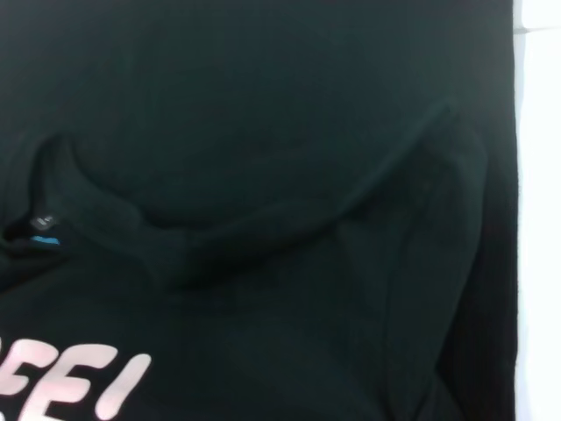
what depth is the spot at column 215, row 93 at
35.1 centimetres
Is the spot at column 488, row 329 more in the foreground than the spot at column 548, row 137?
yes
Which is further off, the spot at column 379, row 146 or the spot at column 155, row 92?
the spot at column 155, row 92
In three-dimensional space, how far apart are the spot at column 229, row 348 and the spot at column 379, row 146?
13.0 centimetres
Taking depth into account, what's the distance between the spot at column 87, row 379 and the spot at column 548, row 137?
25.4 centimetres
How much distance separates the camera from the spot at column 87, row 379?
26.9 centimetres
